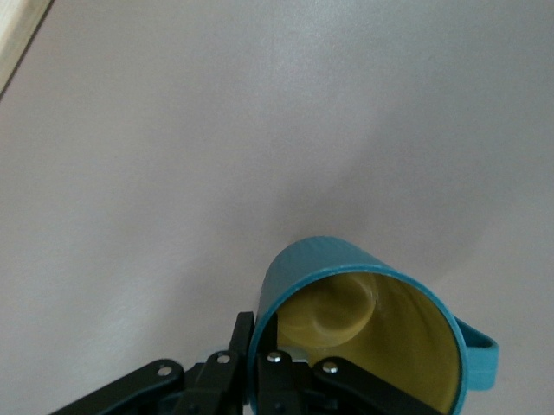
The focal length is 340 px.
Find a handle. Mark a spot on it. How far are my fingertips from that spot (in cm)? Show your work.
Where the fingertips would meet: pixel (256, 330), depth ≈ 16.4 cm
Handle: pixel (483, 349), depth ≈ 14.4 cm
Ahead = object depth − fingertip depth = 14.4 − 16.4 = -2.0 cm
Right of the fingertips ≈ 10.0 cm
Down from the fingertips ≈ 0.2 cm
Straight-line distance = √(ahead² + right² + down²) = √((-2.0)² + 10.0² + 0.2²) = 10.2 cm
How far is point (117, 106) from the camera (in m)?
0.234
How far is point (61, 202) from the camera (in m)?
0.243
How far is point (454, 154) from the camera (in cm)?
23.3
